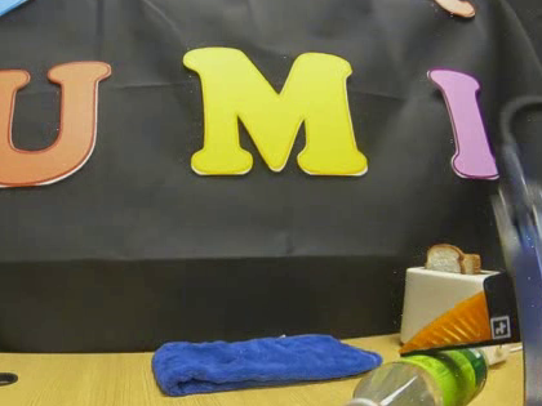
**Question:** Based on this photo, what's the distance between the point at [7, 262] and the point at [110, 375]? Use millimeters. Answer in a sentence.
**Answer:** A straight line from the point at [7, 262] to the point at [110, 375] would be 286 mm long.

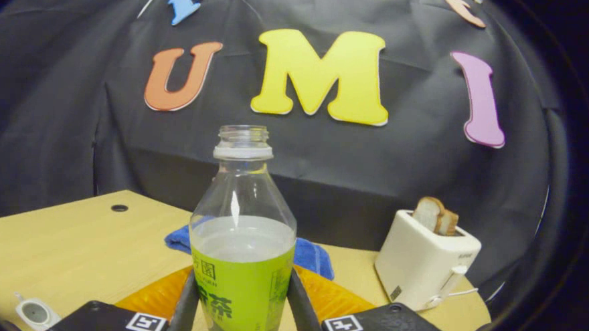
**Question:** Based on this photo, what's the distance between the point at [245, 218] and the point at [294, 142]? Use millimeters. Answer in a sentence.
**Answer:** A straight line from the point at [245, 218] to the point at [294, 142] would be 458 mm long.

